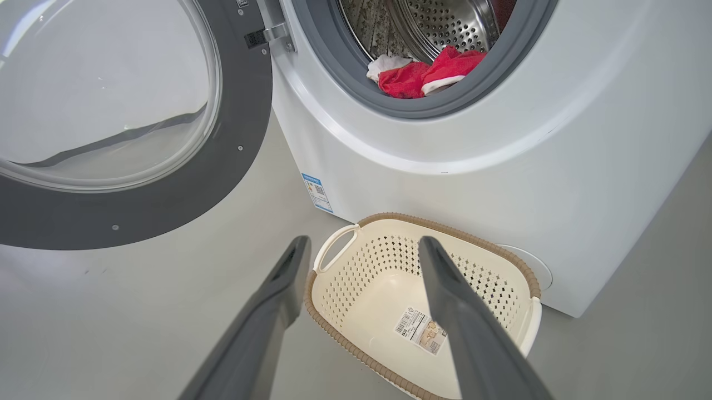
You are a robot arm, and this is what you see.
(1) What's the z-distance of point (358, 200) from the camera? A rough figure will do.
Solution: 58 cm.
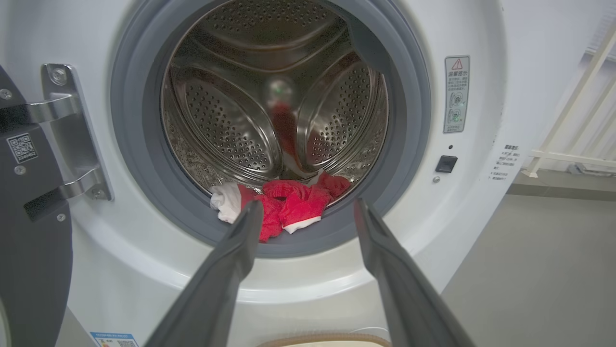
(2) What's the z-distance of the metal door hinge @ (72, 135) from the camera? A rough figure will do.
Solution: 21 cm.
